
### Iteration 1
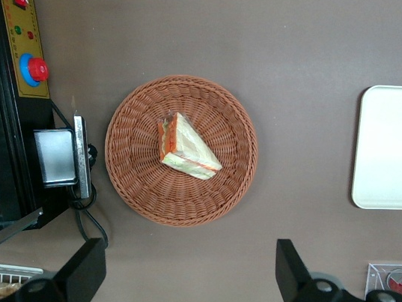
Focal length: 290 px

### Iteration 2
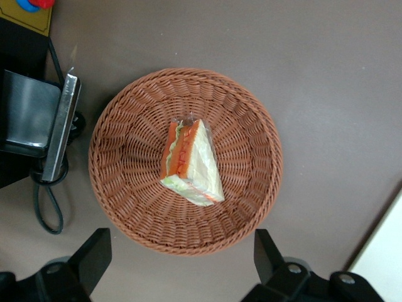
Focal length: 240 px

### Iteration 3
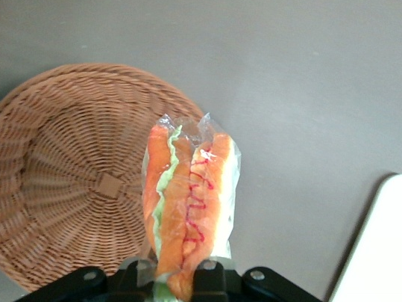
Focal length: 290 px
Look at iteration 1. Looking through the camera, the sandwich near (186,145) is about five hundred two millimetres away.
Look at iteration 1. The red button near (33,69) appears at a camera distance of five hundred fourteen millimetres.
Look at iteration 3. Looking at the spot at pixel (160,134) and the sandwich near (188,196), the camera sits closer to the sandwich near (188,196).
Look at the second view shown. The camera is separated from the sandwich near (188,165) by two hundred ninety-one millimetres.
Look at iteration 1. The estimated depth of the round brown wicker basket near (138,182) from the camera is six hundred five millimetres.
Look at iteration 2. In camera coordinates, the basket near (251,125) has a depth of three hundred seventy-three millimetres.
